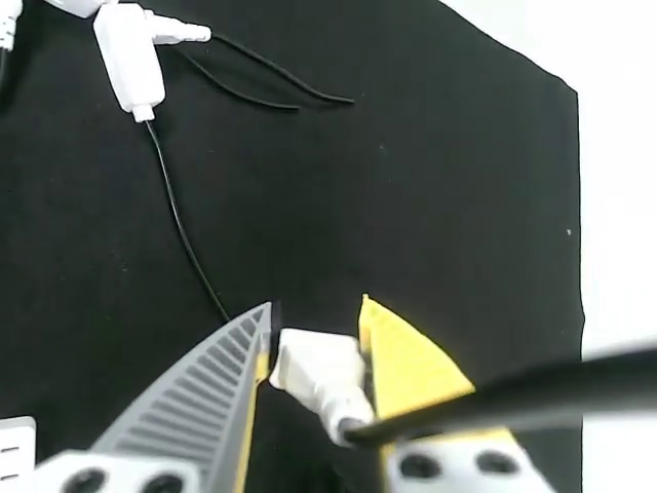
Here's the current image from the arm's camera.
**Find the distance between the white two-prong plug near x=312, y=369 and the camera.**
~10.6 cm

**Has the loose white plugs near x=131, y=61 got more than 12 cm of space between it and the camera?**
yes

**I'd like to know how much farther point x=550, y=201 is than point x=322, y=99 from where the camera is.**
~18.6 cm

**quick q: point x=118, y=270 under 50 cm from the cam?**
yes

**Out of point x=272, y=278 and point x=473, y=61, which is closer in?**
point x=272, y=278

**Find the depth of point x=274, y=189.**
~31.9 cm

